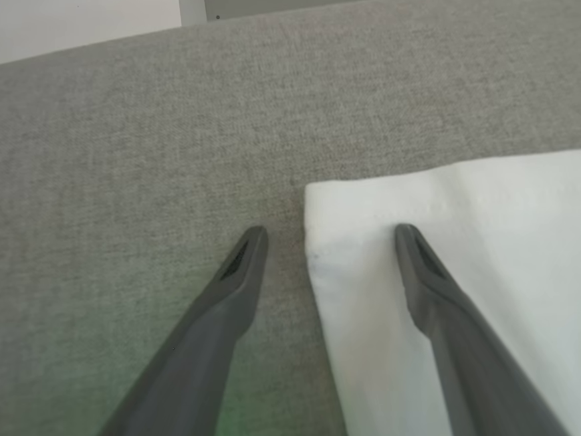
Question: The spot at (497, 67) vs the spot at (166, 360), which is nearer the lens?
a: the spot at (166, 360)
b: the spot at (497, 67)
Answer: a

Question: In the actual world, the spot at (497, 67) is how far from the spot at (166, 360)?
a: 10.6in
b: 6.2in
Answer: b

Question: distance camera the spot at (562, 7)
a: 2.9in
b: 5.1in
c: 9.0in
Answer: b

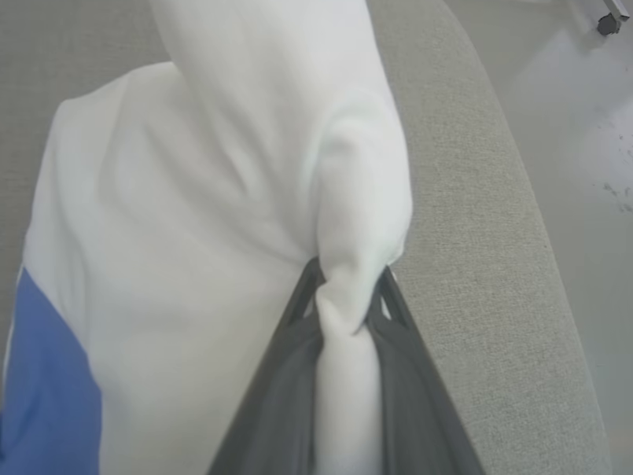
Question: The spot at (134, 259) vs the spot at (436, 10), which is nearer the lens?
a: the spot at (436, 10)
b: the spot at (134, 259)
Answer: b

Question: In the actual world, the spot at (606, 62) is how far from the spot at (49, 439)?
a: 99.7in
b: 189.4in
c: 359.8in
d: 52.5in
Answer: d

Question: distance camera the spot at (49, 439)
a: 10.8in
b: 5.7in
c: 3.1in
d: 1.6in
Answer: b

